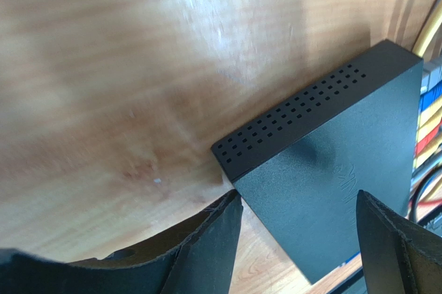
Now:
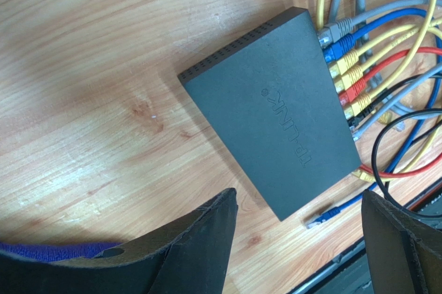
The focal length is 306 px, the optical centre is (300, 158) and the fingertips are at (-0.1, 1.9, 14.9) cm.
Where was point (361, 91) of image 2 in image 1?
[431, 138]
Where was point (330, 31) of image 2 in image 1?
[429, 77]
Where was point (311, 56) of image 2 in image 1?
[404, 118]
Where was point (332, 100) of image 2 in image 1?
[406, 161]
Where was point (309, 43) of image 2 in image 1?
[408, 102]
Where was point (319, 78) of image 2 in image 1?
[403, 141]
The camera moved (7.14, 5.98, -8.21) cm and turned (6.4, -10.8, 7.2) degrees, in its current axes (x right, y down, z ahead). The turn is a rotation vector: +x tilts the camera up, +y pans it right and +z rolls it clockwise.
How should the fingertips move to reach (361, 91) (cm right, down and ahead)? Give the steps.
In image 1: (431, 138)
Lens distortion: small
With the camera's turn undone = (431, 138) rotated by (-6.4, 10.8, -7.2) degrees = (503, 150)
Parallax in x = 503 − 361 = 142 px
Pixels from centre = 503 − 300 = 203 px
Depth = (focal length × move right − pixels from centre × move ahead) / parallax = (306 × 7.14 − 203 × (-8.21)) / 142 = (2184.84 − (-1666.63)) / 142 = 3851.47 / 142 = 27.1 cm
Right of the camera = (x − centre x) × depth / focal length = (361 − 300) × 27.1 / 306 = 5.4 cm
Down from the camera = (y − centre y) × depth / focal length = (91 − 158) × 27.1 / 306 = -5.9 cm
From the fingertips = (right, down, depth) − fingertips = (5.4, -5.9, 27.1) − (-0.1, 1.9, 14.9) = (5.5, -7.8, 12.2) cm
Between the fingers? no
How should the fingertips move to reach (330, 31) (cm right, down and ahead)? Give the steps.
In image 1: (429, 77)
Lens distortion: small
With the camera's turn undone = (429, 77) rotated by (-6.4, 10.8, -7.2) degrees = (488, 86)
Parallax in x = 488 − 330 = 158 px
Pixels from centre = 488 − 300 = 188 px
Depth = (focal length × move right − pixels from centre × move ahead) / parallax = (306 × 7.14 − 188 × (-8.21)) / 158 = (2184.84 − (-1543.48)) / 158 = 3728.32 / 158 = 23.6 cm
Right of the camera = (x − centre x) × depth / focal length = (330 − 300) × 23.6 / 306 = 2.3 cm
Down from the camera = (y − centre y) × depth / focal length = (31 − 158) × 23.6 / 306 = -9.8 cm
From the fingertips = (right, down, depth) − fingertips = (2.3, -9.8, 23.6) − (-0.1, 1.9, 14.9) = (2.4, -11.7, 8.7) cm
Between the fingers? no
